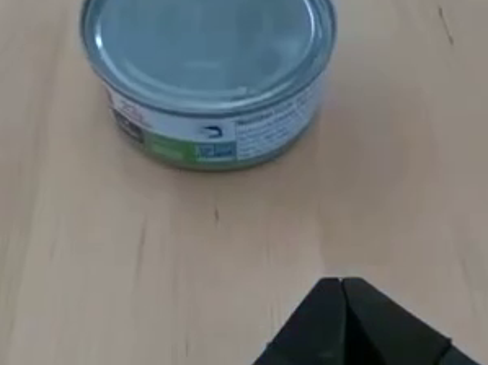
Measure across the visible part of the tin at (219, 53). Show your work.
True span ≈ 7.7 cm
Endpoints: (87, 53), (330, 53)
Span in pixels = 330 - 87 = 243 px
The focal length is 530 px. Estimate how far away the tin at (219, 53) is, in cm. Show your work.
Depth = focal length · true span / span in pixels = 530 · 7.7 / 243 = 16.8 cm
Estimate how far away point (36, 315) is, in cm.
16.0
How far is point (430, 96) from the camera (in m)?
0.216
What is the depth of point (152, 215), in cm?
18.0
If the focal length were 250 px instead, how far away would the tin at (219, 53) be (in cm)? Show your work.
Depth = focal length · true span / span in pixels = 250 · 7.7 / 243 = 7.9 cm
